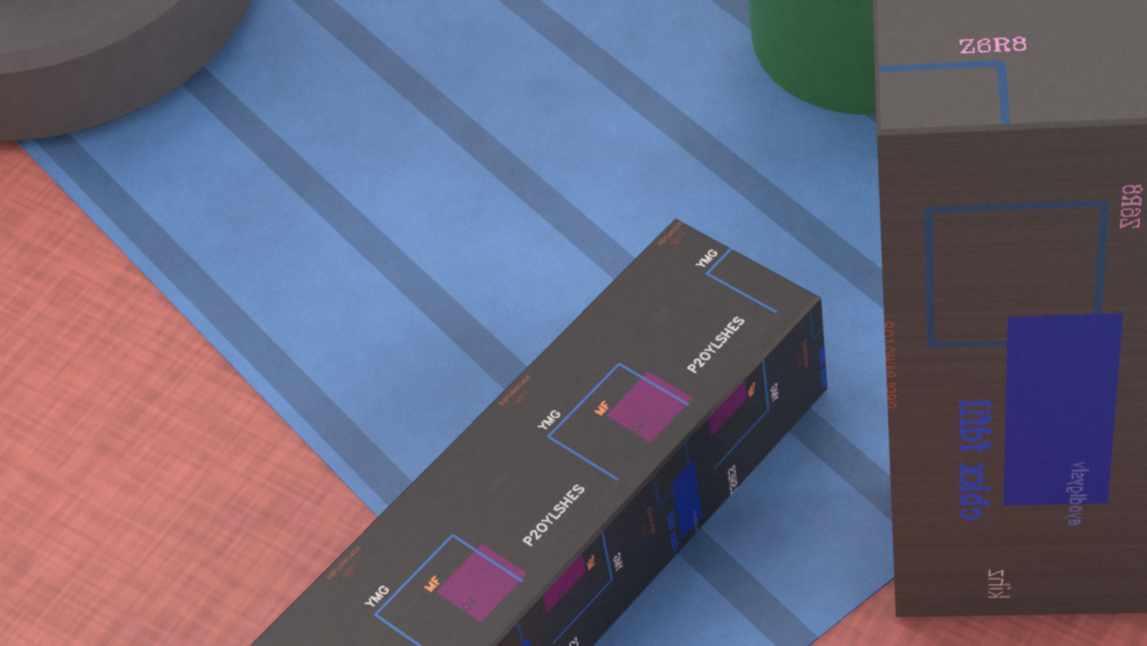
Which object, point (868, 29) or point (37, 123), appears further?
point (37, 123)

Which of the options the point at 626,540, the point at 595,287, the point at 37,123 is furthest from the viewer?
the point at 37,123

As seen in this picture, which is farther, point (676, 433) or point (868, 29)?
point (868, 29)

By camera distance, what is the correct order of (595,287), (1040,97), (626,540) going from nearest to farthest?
1. (1040,97)
2. (626,540)
3. (595,287)

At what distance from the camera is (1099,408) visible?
1.665 ft

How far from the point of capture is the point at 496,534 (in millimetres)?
559

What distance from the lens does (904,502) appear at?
538 mm

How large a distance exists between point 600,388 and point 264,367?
0.111 metres

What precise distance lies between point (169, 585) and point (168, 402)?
0.058 m

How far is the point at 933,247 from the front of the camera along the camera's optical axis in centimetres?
47.1

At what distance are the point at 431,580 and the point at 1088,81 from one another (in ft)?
0.638

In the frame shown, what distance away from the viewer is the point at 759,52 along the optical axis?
691mm

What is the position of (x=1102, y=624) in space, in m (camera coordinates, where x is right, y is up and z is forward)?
(0.124, -0.070, 0.569)

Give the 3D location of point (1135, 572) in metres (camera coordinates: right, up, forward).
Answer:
(0.128, -0.057, 0.555)

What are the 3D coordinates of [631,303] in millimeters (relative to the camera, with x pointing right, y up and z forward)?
(14, 5, 597)

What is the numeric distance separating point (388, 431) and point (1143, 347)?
0.215 meters

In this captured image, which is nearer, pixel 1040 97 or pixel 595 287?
pixel 1040 97

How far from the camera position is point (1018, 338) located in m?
0.491

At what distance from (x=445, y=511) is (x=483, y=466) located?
0.015 m

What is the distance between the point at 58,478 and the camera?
2.082 feet

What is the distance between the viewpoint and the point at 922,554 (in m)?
0.554

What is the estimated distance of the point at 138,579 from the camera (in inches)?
24.07

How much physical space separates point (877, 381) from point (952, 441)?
0.333ft
